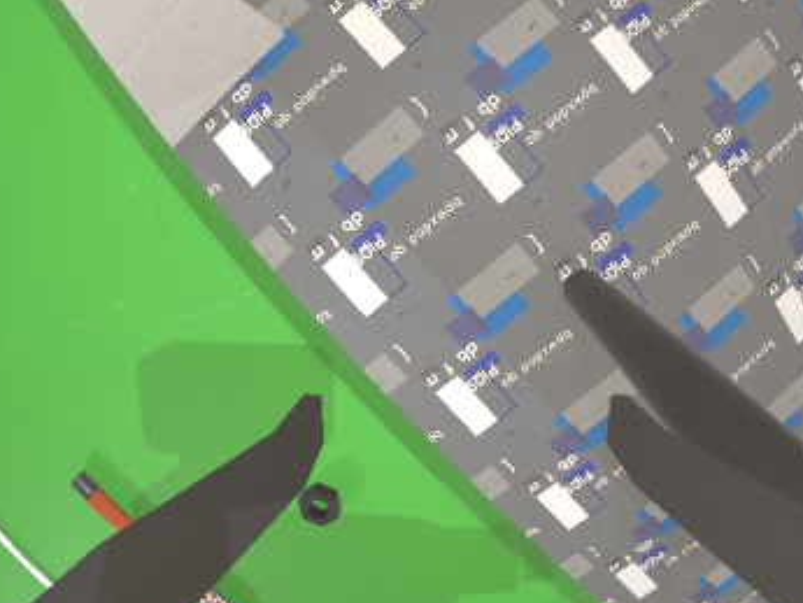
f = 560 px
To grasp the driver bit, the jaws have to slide left.
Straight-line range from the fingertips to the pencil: 0.195 meters.
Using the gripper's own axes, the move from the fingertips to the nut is 0.061 meters left, 0.071 meters down and 0.061 meters forward.
